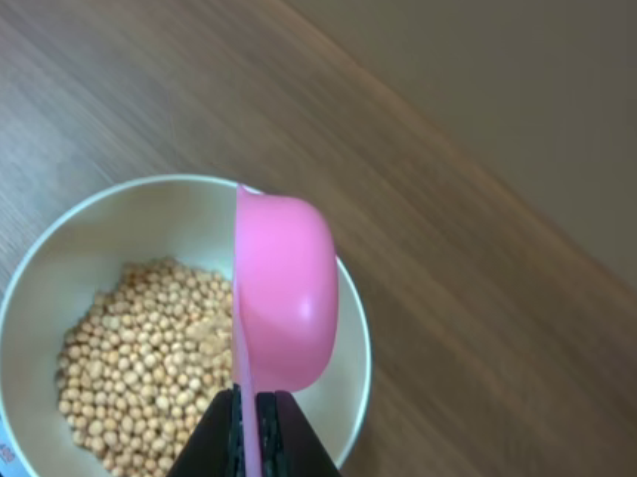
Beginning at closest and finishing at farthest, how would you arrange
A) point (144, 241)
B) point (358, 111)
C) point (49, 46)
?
point (144, 241), point (49, 46), point (358, 111)

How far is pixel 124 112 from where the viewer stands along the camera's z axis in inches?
14.67

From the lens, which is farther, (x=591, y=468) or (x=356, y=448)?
(x=591, y=468)

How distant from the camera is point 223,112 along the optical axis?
1.328 feet

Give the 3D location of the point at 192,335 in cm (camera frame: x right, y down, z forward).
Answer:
(-7.0, 5.5, 26.2)

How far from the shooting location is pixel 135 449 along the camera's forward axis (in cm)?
23.0

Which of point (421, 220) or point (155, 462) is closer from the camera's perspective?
point (155, 462)

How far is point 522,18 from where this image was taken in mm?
378

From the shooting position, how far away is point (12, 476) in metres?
0.23

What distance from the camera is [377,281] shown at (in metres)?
0.38

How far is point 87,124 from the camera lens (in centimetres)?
35.7

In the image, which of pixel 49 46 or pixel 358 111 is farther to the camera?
pixel 358 111

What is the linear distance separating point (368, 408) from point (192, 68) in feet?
1.03

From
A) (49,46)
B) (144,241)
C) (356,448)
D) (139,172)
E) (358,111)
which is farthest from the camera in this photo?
(358,111)

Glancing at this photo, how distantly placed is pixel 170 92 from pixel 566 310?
14.99 inches

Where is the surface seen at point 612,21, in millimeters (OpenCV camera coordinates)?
(195, -146, 347)

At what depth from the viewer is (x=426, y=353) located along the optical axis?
36.5cm

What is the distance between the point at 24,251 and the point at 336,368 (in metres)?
0.22

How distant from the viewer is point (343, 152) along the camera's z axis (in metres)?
0.43

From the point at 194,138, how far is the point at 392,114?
0.636 feet

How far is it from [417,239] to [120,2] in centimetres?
34.6

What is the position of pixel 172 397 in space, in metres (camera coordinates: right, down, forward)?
(-0.078, 0.085, 0.246)

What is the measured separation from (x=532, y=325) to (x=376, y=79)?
0.872 ft
